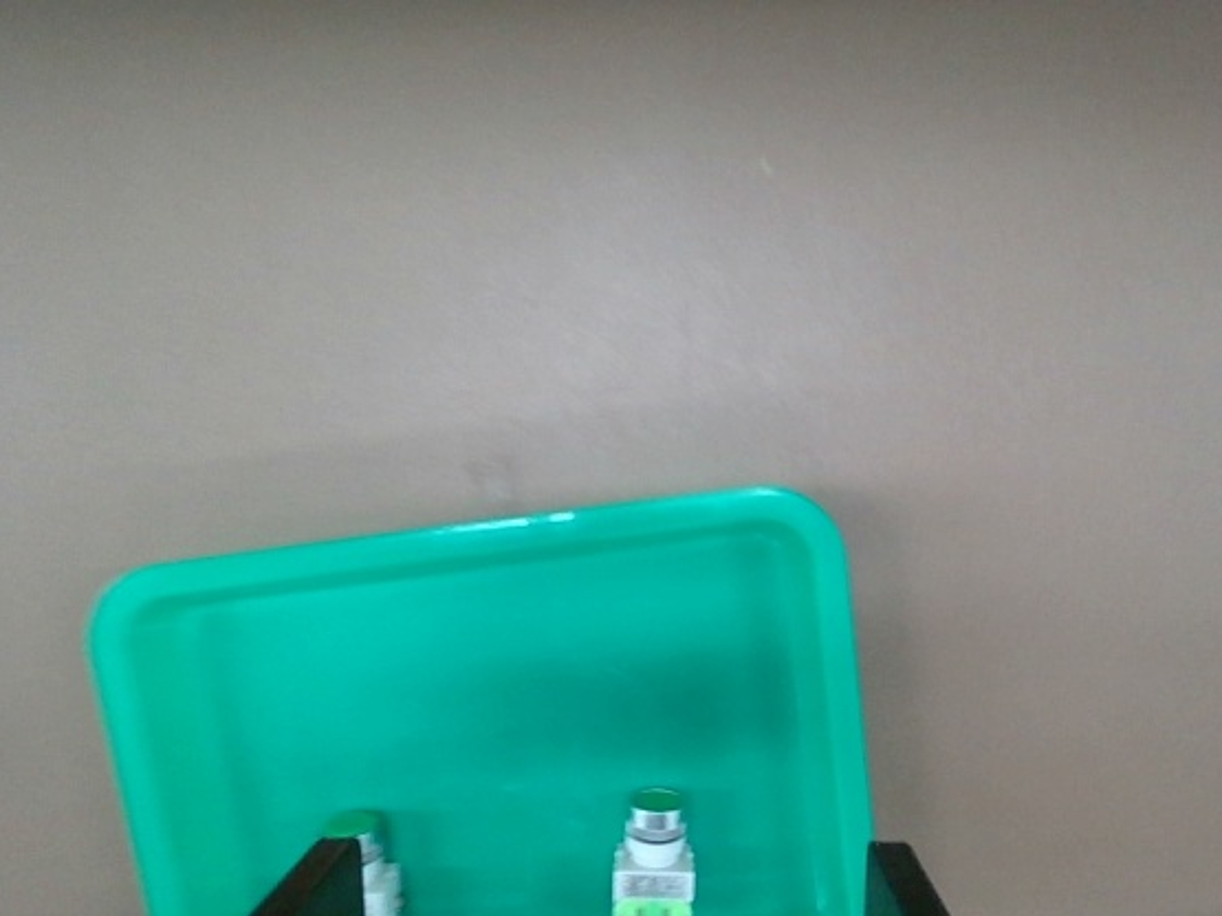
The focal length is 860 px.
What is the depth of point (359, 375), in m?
0.38
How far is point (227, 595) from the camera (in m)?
0.38
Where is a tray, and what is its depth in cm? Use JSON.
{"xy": [487, 551], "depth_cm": 37.5}
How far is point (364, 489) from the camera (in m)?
0.39
